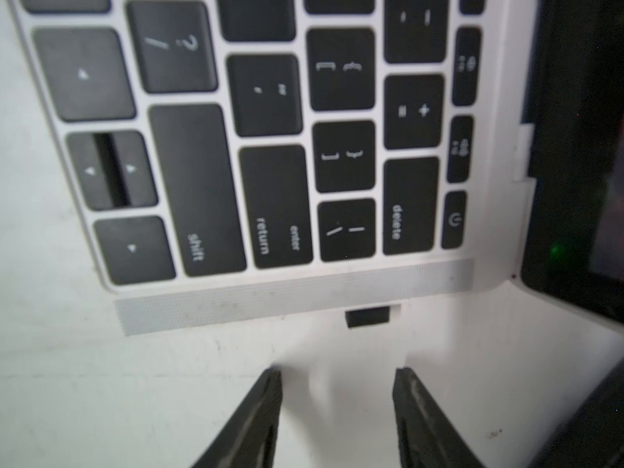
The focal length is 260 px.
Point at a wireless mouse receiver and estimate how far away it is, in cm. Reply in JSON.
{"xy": [366, 317], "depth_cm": 8.9}
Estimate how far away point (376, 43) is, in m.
0.064
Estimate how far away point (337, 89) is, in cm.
6.6
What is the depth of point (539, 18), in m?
0.068
